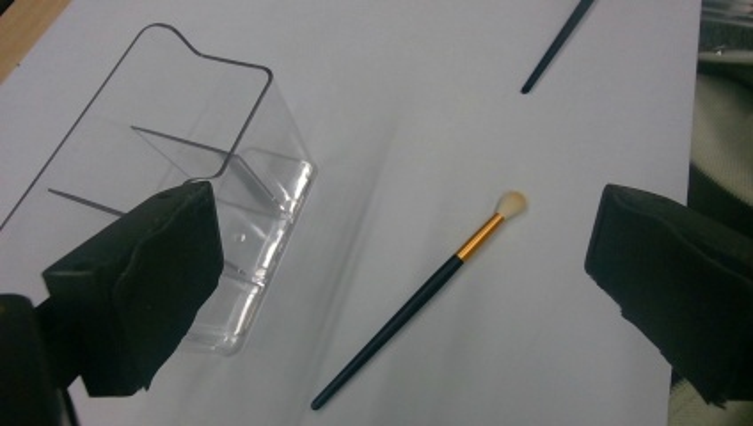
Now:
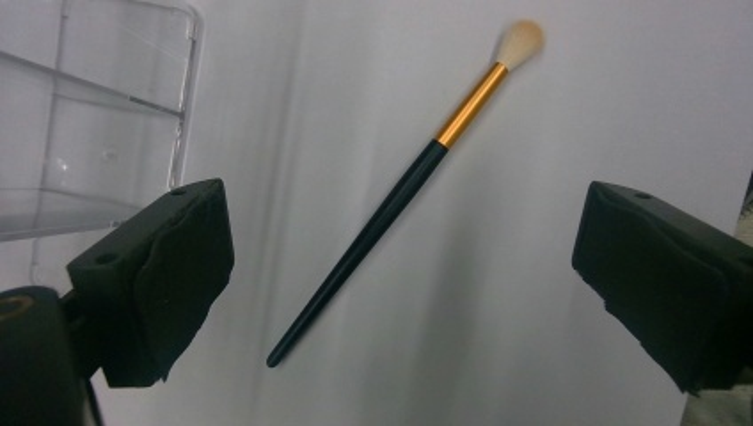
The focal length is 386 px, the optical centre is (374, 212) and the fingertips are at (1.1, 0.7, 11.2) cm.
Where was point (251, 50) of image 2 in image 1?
[343, 189]
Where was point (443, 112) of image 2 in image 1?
[461, 239]
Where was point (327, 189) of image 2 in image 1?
[379, 278]
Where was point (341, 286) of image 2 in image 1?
[378, 350]
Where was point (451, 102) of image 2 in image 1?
[468, 233]
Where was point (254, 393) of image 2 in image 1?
out of view
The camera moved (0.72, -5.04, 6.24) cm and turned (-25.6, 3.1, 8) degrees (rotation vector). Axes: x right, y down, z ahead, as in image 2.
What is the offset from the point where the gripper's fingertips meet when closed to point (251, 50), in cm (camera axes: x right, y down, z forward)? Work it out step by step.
Same point in image 1: (343, 189)
Lens distortion: small
With the camera's turn undone = (343, 189) rotated by (25.6, -3.1, -8) degrees = (299, 5)
Parallax in x = 299 − 251 = 48 px
Pixels from centre = 299 − 374 = -75 px
Depth = (focal length × move right − pixels from centre × move ahead) ÷ parallax = (386 × 0.72 − (-75) × 6.24) ÷ 48 = (277.92 − (-468)) ÷ 48 = 745.92 ÷ 48 = 15.5 cm
Right of the camera = (x − centre x) × depth ÷ focal length = (251 − 374) × 15.5 ÷ 386 = -4.9 cm
Down from the camera = (y − centre y) × depth ÷ focal length = (50 − 212) × 15.5 ÷ 386 = -6.5 cm
Offset = (right, down, depth) − fingertips = (-4.9, -6.5, 15.5) − (1.1, 0.7, 11.2) = (-6.0, -7.2, 4.3) cm
Between the fingers? no
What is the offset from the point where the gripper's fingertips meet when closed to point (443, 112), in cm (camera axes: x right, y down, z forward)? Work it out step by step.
Same point in image 1: (461, 239)
Lens distortion: small
With the camera's turn undone = (461, 239) rotated by (25.6, -3.1, -8) degrees = (435, 48)
Parallax in y = 48 − 112 = -64 px
Pixels from centre = 48 − 212 = -164 px
Depth = (focal length × move down − pixels from centre × move ahead) ÷ parallax = (386 × (-5.04) − (-164) × 6.24) ÷ (-64) = (-1945.44 − (-1023.36)) ÷ (-64) = -922.08 ÷ (-64) = 14.4 cm
Right of the camera = (x − centre x) × depth ÷ focal length = (443 − 374) × 14.4 ÷ 386 = 2.6 cm
Down from the camera = (y − centre y) × depth ÷ focal length = (112 − 212) × 14.4 ÷ 386 = -3.7 cm
Offset = (right, down, depth) − fingertips = (2.6, -3.7, 14.4) − (1.1, 0.7, 11.2) = (1.5, -4.4, 3.2) cm
Between the fingers? no
